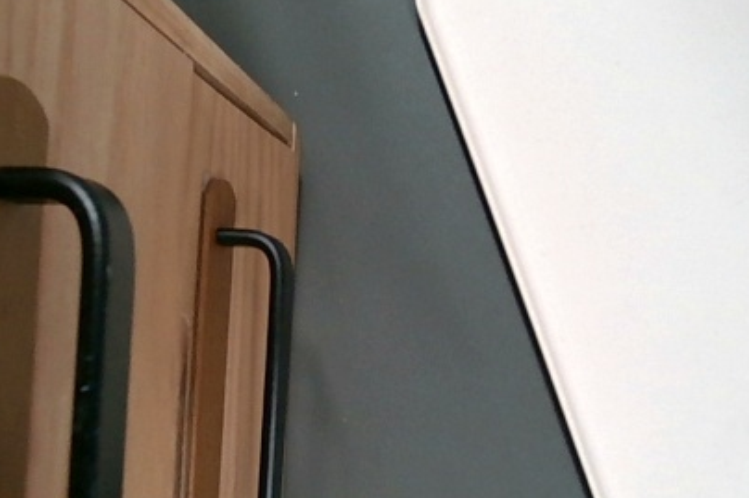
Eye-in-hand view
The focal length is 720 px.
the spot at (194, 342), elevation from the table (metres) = 0.149
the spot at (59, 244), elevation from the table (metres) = 0.258
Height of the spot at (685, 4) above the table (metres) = 0.000
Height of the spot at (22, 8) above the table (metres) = 0.271
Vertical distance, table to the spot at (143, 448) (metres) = 0.190
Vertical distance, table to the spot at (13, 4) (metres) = 0.275
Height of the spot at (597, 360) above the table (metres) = 0.000
